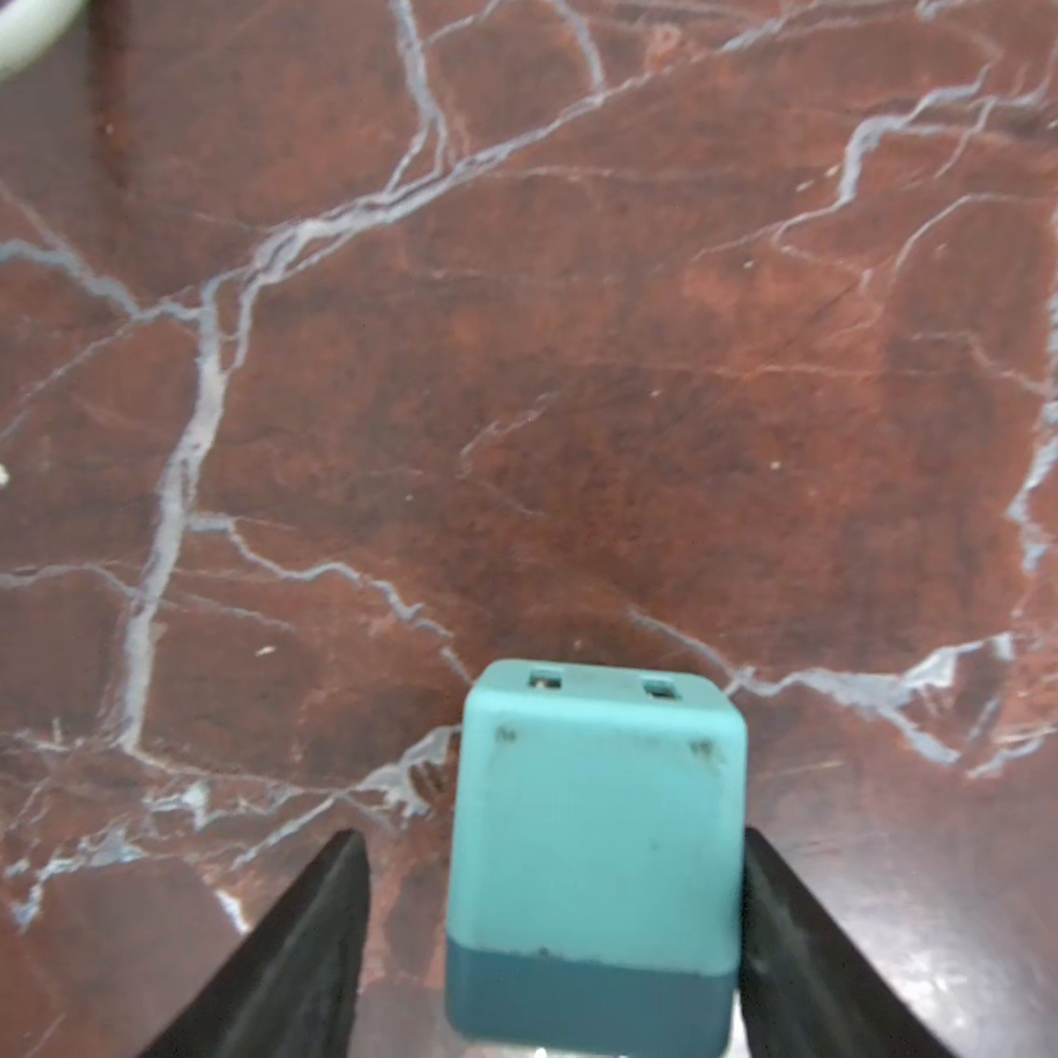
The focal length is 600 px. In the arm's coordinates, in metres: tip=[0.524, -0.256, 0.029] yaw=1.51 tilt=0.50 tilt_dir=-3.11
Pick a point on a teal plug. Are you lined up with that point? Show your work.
Teal plug: at (599, 777)
Where the gripper would land: (547, 861)
Gap right in the image ≈ 0.008 m
Gap up in the image ≈ 0.019 m
Image right, in the arm's axes = (cos(yaw), sin(yaw)) = (cos(1.51), sin(1.51)) = (0.061, 0.998)
Image up, in the arm's axes = (-sin(yaw), cos(yaw)) = (-0.998, 0.061)
Move = gap right * image right + gap up * image up = 0.008 * (0.061, 0.998) + 0.019 * (-0.998, 0.061) = (-0.018, 0.009) m
Target = tip + move = (0.524, -0.256) + (-0.018, 0.009) = (0.506, -0.247) m
Distance to move = sqrt((-0.018)^2 + 0.009^2) = 0.02012 m
Lined up (within 0.02 m)? 0.02012 >= 0.02, so no
